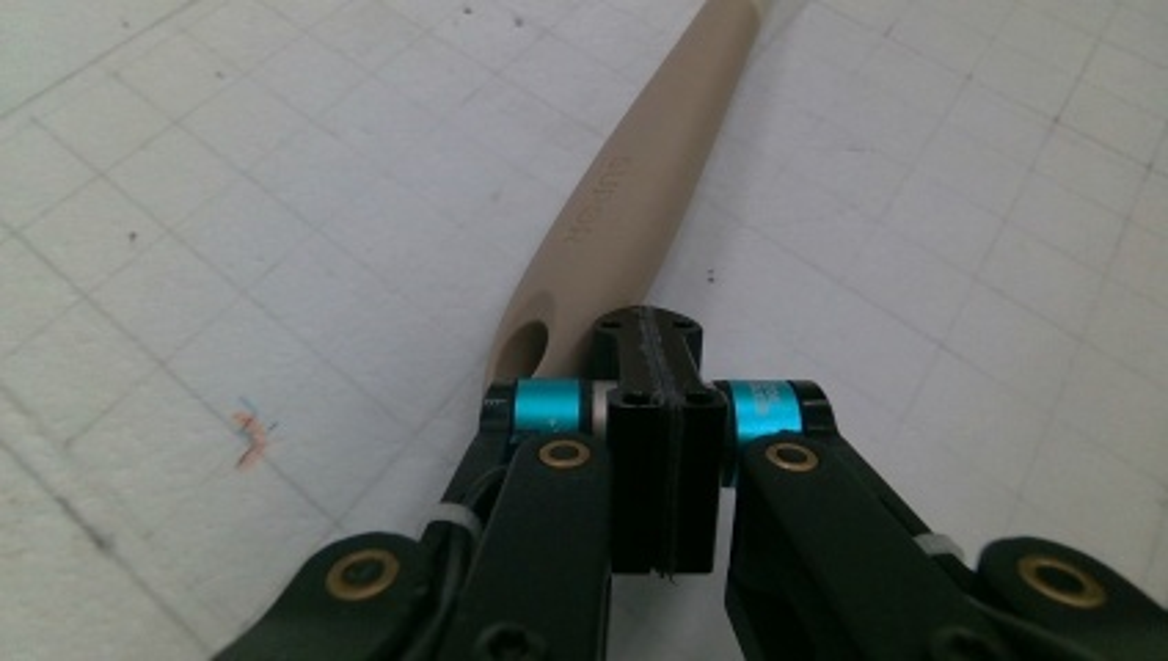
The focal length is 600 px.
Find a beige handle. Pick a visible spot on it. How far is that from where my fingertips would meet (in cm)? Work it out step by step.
Where the fingertips would meet: at (635, 370), depth: about 11.4 cm
Beige handle: at (601, 252), depth: about 10.0 cm
Ahead = object depth - fingertip depth = 10.0 - 11.4 = -1.4 cm
Right of the fingertips: about -0.7 cm
Down from the fingertips: about -2.1 cm
Total distance = sqrt(ahead^2 + right^2 + down^2) = sqrt((-1.4)^2 + (-0.7)^2 + (-2.1)^2) = 2.6 cm
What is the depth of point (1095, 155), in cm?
14.7
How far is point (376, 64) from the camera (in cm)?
15.0
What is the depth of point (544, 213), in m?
0.133
